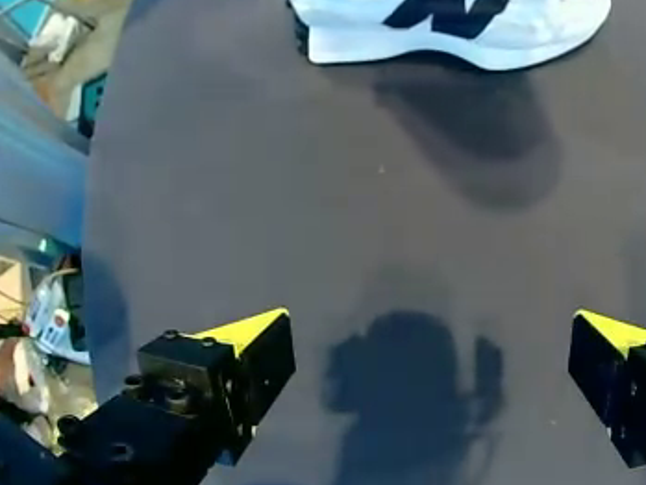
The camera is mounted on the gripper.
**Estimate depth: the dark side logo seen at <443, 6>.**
23.8 centimetres

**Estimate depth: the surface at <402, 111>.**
30.1 centimetres

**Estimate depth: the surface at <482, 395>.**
26.0 centimetres

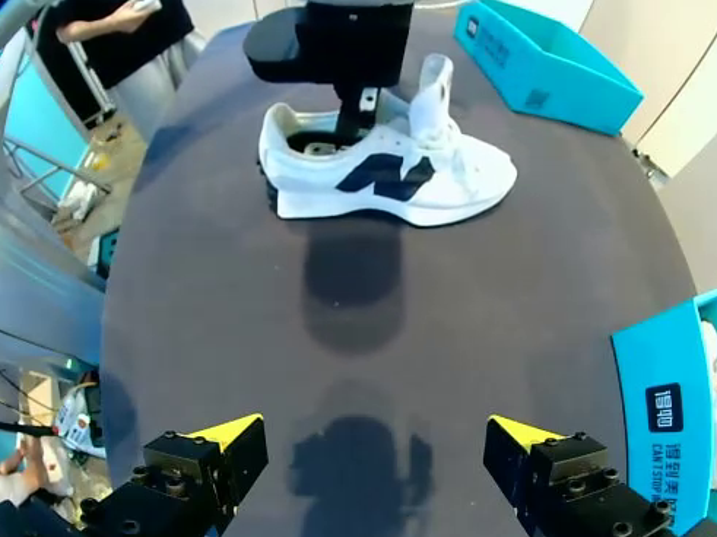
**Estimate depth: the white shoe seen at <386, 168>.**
28.4 centimetres

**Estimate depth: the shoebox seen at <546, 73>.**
36.4 centimetres

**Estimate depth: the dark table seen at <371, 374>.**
27.5 centimetres

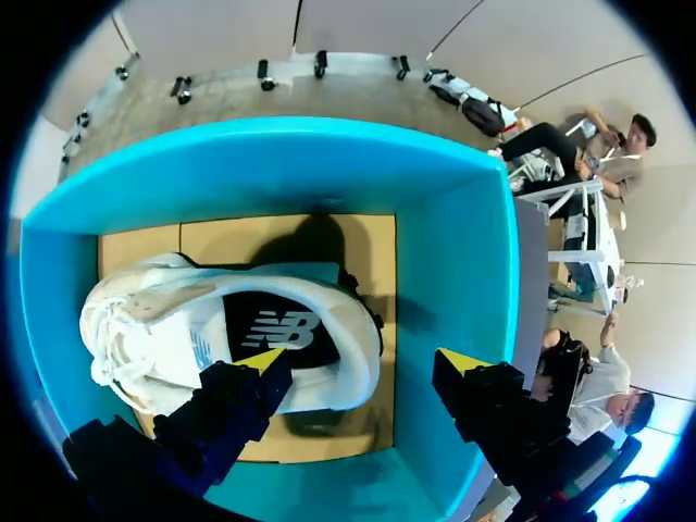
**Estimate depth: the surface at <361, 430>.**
21.8 centimetres

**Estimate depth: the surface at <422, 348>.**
17.7 centimetres

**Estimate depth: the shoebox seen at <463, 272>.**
12.8 centimetres

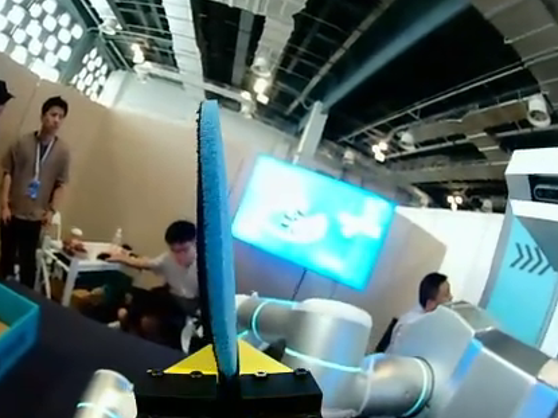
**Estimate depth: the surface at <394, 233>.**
237.6 centimetres

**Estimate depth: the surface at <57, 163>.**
157.9 centimetres

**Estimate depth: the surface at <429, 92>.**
420.4 centimetres

